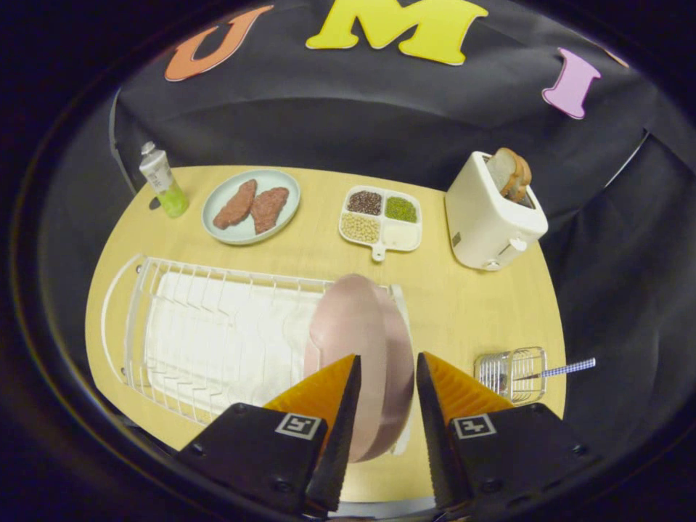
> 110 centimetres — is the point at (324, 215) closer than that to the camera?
Yes
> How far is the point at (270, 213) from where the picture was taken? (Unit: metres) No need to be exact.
Around 0.44 metres
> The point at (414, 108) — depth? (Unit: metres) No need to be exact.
Around 0.42 metres
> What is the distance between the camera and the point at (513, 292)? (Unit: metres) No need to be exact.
Around 0.40 metres
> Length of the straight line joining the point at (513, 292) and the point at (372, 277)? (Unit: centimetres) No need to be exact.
Around 31 centimetres
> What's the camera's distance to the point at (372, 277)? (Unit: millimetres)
Around 402 millimetres
